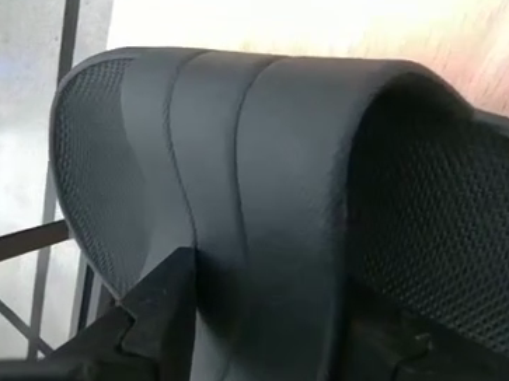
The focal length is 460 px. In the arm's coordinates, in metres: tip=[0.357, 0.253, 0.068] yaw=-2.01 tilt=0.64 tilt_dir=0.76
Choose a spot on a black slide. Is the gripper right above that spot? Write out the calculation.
Black slide: at (289, 203)
Going straight down, the gripper lands at: (250, 272)
Error right in the picture ≈ 0.019 m
Error up in the picture ≈ 0.021 m
Picture right, in the arm's axes = (cos(yaw), sin(yaw)) = (cos(-2.01), sin(-2.01)) = (-0.425, -0.905)
Picture up, in the arm's axes = (-sin(yaw), cos(yaw)) = (0.905, -0.425)
Move = error right · picture right + error up · picture up = 0.019 · (-0.425, -0.905) + 0.021 · (0.905, -0.425) = (0.011, -0.026) m
Goal = tip + move = (0.357, 0.253) + (0.011, -0.026) = (0.368, 0.227) m
Distance to move = √(0.011² + (-0.026)²) = 0.028 m
Lined up (within 0.02 m)? 0.028 ≥ 0.02, so no
